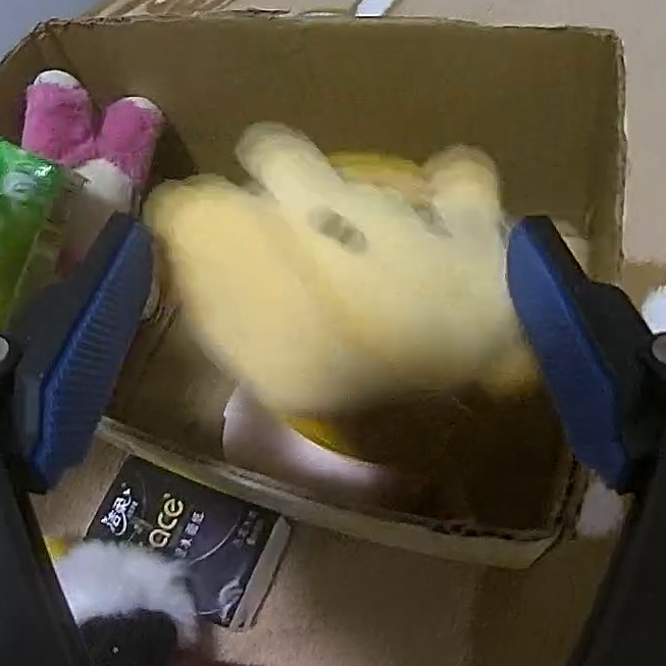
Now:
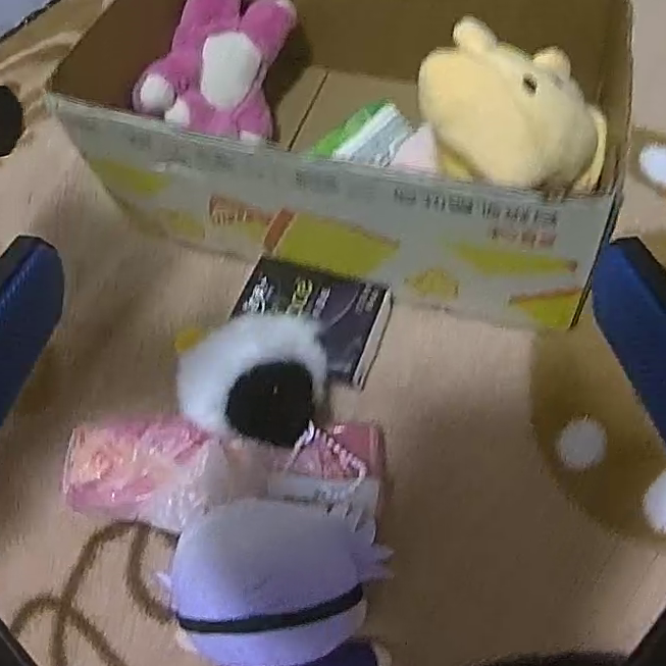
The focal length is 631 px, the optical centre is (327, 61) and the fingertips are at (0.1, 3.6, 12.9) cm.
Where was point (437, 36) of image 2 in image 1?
[359, 156]
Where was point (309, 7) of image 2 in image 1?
[189, 119]
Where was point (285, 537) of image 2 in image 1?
out of view
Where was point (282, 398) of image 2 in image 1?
[123, 659]
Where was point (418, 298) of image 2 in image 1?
[324, 519]
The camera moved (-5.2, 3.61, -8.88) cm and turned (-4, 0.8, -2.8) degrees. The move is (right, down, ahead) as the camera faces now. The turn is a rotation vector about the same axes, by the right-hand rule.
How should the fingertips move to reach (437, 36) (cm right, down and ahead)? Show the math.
Match in image 1: (359, 156)
Lens distortion: small
Corrected for the turn = (359, 156) rotated by (4, -0.8, 2.8) degrees = (346, 113)
Parallax in x = 346 - 437 = -91 px
Pixels from centre = 346 - 327 = 19 px
Depth = (focal length * move right - pixels from centre * move ahead) / parallax = (631 * (-5.2) - 19 * (-8.88)) / (-91) = (-3281.2 - (-168.72)) / (-91) = -3112.48 / (-91) = 34.2 cm
Right of the camera = (x - centre x) * depth / focal length = (437 - 327) * 34.2 / 631 = 6.0 cm
Down from the camera = (y - centre y) * depth / focal length = (36 - 61) * 34.2 / 631 = -1.4 cm
From the fingertips = (right, down, depth) - fingertips = (6.0, -1.4, 34.2) - (0.1, 3.6, 12.9) = (5.9, -5.0, 21.3) cm
Would closing now pinch that exact spot? no
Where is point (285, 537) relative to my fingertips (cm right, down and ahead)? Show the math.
Match in image 1: out of view, so can't triangulate
Depth ≈ 16.7 cm
Right of the camera ≈ -1.4 cm
Down from the camera ≈ 16.0 cm
From the fingertips = (right, down, depth) - fingertips = (-1.4, 16.0, 16.7) - (0.1, 3.6, 12.9) = (-1.5, 12.4, 3.8) cm
Would closing now pinch that exact spot? no
